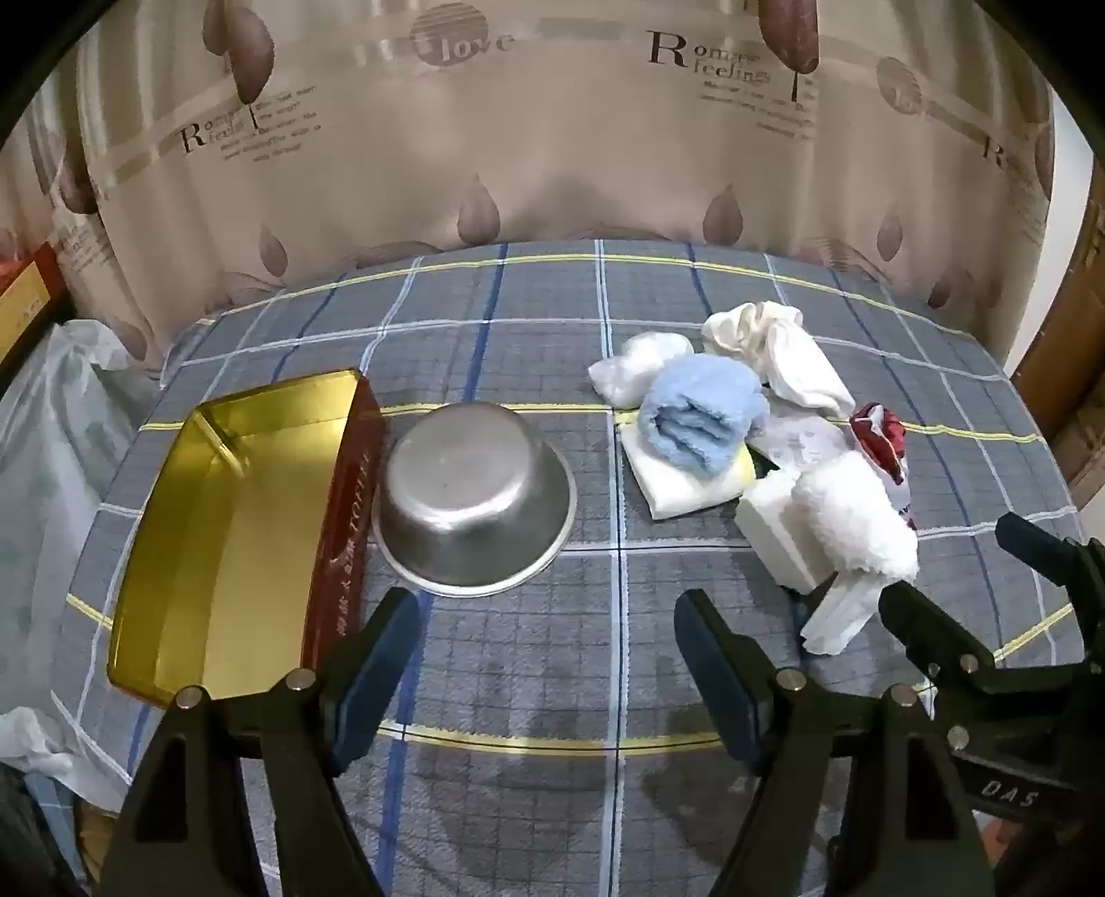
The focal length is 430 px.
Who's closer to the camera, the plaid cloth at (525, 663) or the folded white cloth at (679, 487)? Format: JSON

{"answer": "plaid cloth"}

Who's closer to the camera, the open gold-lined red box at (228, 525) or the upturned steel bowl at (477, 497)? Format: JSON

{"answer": "upturned steel bowl"}

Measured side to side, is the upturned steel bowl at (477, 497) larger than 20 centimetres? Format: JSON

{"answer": false}

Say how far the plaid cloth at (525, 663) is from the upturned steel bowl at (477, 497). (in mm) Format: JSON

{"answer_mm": 86}

